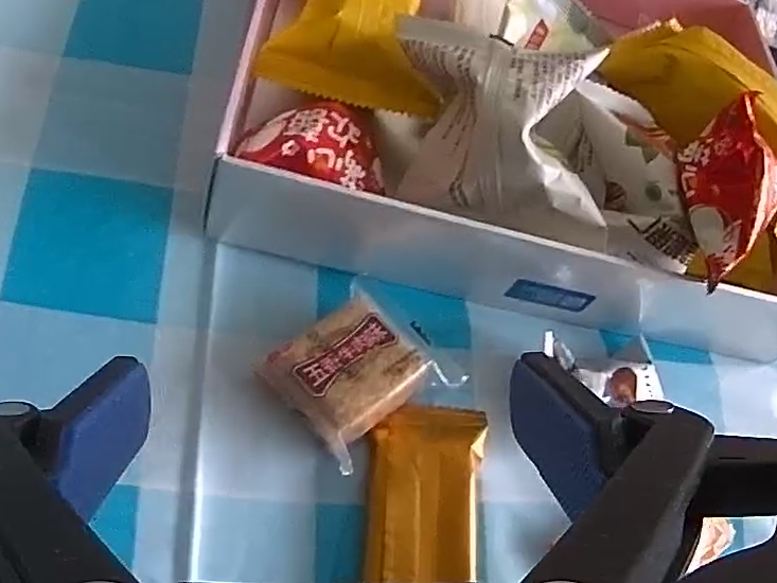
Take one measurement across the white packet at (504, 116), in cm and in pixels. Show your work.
Real span ≈ 6.0 cm
Endpoints: (486, 220), (516, 50)
Apparent span = √((516 − 486)² + (220 − 50)²) = 173 px
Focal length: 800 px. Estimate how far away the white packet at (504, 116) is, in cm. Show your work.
Depth = focal length × real span / apparent span = 800 × 6.0 / 173 = 27.7 cm
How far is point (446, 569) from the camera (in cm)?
21.7
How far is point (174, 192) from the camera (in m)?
0.289
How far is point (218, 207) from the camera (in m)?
0.260
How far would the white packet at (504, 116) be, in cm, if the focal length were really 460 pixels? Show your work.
Depth = focal length × real span / apparent span = 460 × 6.0 / 173 = 16.0 cm
